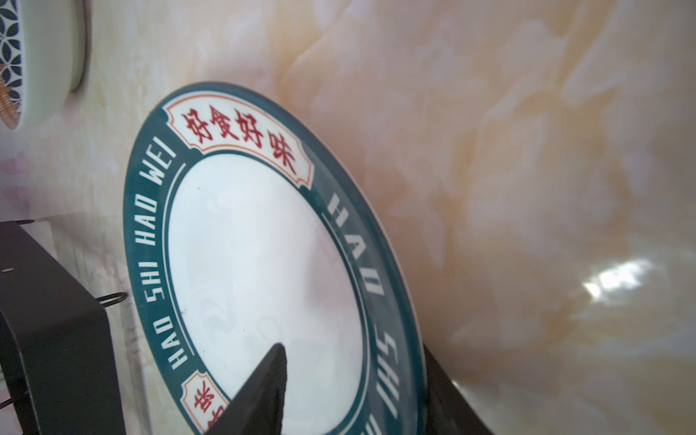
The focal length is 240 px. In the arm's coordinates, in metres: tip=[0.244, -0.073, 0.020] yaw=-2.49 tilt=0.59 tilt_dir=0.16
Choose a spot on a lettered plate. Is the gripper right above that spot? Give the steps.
Lettered plate: pixel (262, 261)
Spot straight below the gripper: (352, 349)
Error right in the image ≈ -0.052 m
Error up in the image ≈ 0.024 m
Image right, in the arm's axes = (cos(yaw), sin(yaw)) = (cos(-2.49), sin(-2.49)) = (-0.795, -0.606)
Image up, in the arm's axes = (-sin(yaw), cos(yaw)) = (0.606, -0.795)
Move = error right * image right + error up * image up = -0.052 * (-0.795, -0.606) + 0.024 * (0.606, -0.795) = (0.056, 0.012) m
Goal = tip + move = (0.244, -0.073) + (0.056, 0.012) = (0.300, -0.061) m
Distance to move = sqrt(0.056^2 + 0.012^2) = 0.057 m
Lined up (within 0.02 m)? 0.057 >= 0.02, so no
